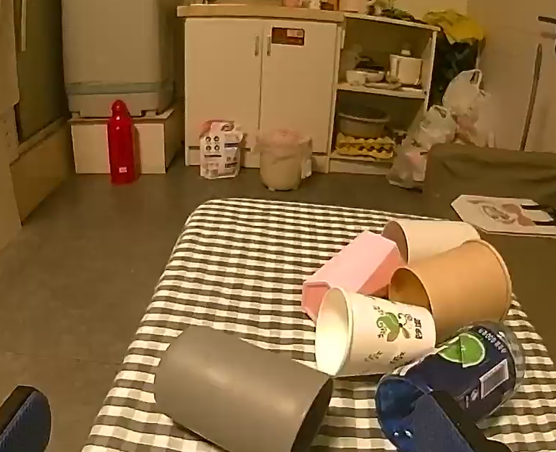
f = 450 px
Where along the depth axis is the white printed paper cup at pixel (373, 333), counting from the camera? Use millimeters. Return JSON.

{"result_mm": 307}

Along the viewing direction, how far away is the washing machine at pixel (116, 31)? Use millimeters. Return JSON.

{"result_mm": 1742}

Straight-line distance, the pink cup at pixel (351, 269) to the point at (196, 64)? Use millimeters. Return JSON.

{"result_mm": 1794}

